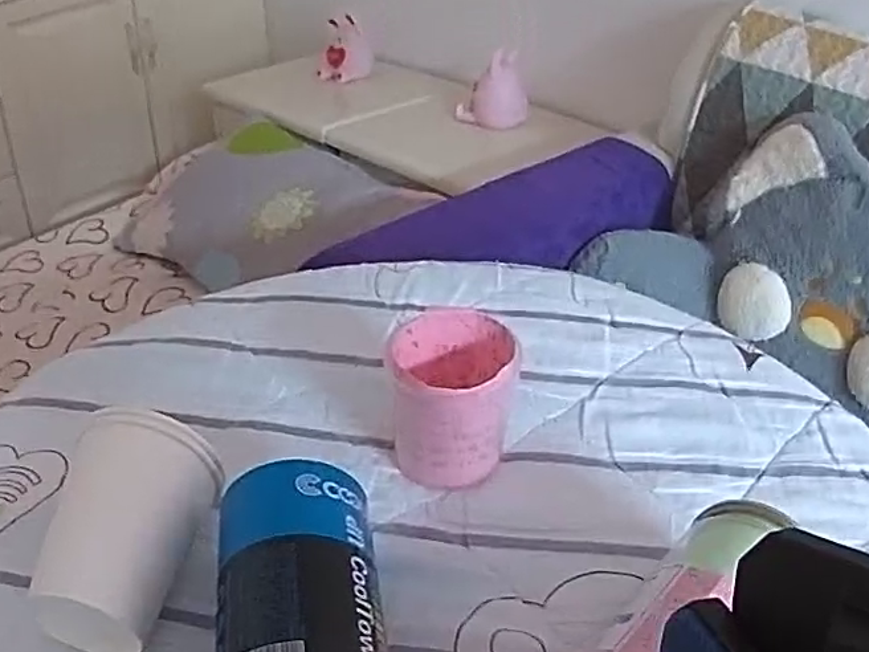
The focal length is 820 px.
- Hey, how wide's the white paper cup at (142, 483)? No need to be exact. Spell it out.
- six centimetres
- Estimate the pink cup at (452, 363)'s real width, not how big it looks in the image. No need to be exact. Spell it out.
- six centimetres
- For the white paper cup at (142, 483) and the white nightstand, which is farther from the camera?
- the white nightstand
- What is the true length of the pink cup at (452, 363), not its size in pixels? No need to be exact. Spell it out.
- nine centimetres
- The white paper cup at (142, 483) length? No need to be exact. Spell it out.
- eleven centimetres
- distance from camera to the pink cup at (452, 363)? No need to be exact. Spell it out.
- forty-one centimetres
